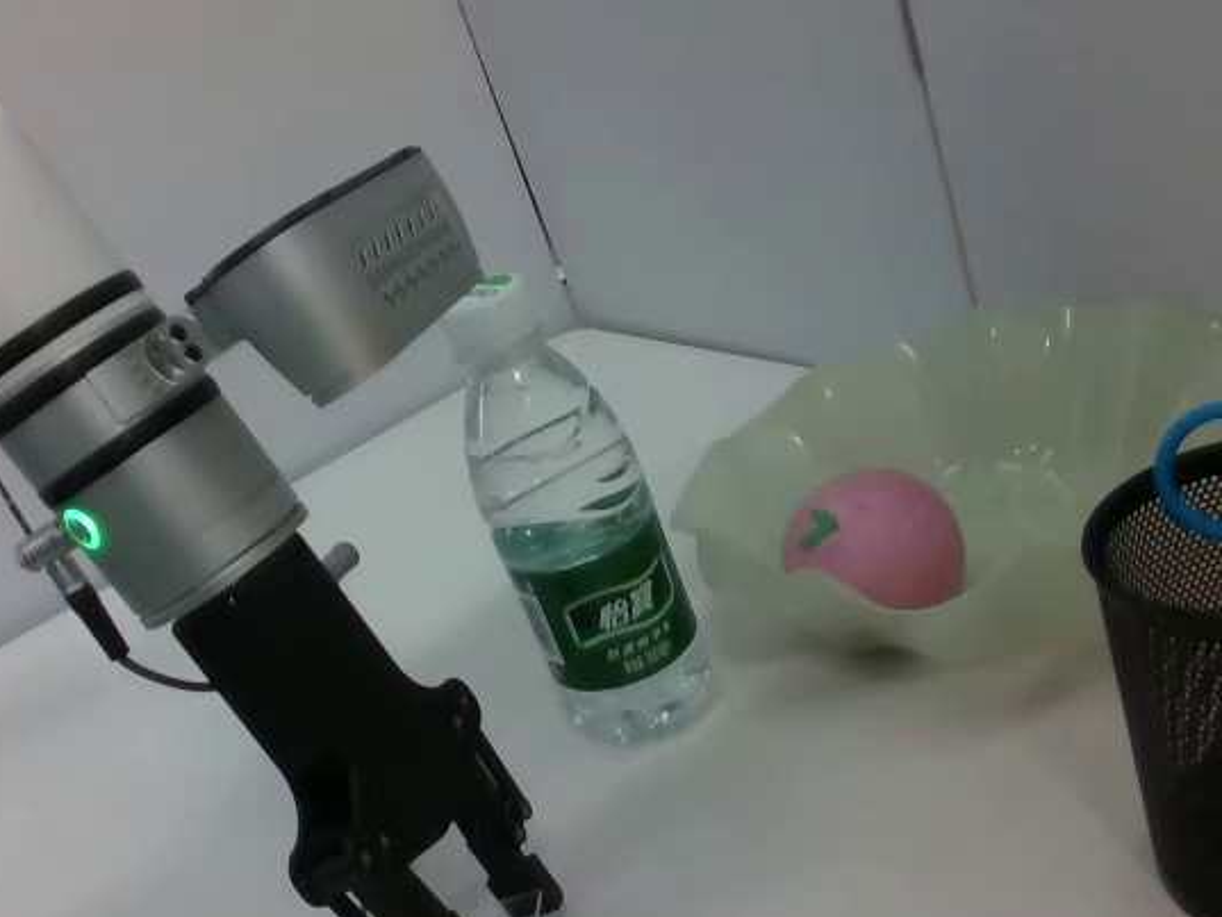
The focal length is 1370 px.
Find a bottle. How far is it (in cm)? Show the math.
Pixel: (567, 506)
Edges: (495, 540), (642, 479)
Apparent span = sqrt((642 - 495)**2 + (540 - 479)**2) = 159 px
Real span ~ 5.7 cm
Distance = focal length * real span / apparent span = 1370 * 5.7 / 159 = 49.1 cm
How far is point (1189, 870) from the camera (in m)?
0.356
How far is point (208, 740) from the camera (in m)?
0.656
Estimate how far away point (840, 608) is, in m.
0.466
